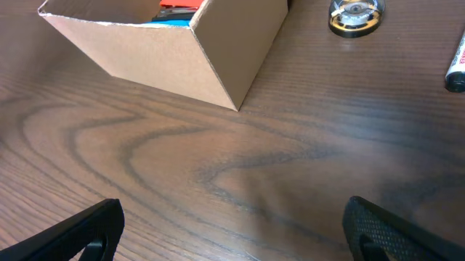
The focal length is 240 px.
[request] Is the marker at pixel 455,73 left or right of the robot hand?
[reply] right
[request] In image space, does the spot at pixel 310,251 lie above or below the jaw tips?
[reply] below
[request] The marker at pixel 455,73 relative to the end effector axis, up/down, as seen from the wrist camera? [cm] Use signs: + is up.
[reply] +3.9
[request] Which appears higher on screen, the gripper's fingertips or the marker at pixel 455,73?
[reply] the marker at pixel 455,73
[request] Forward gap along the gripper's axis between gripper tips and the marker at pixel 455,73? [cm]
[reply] 9.6
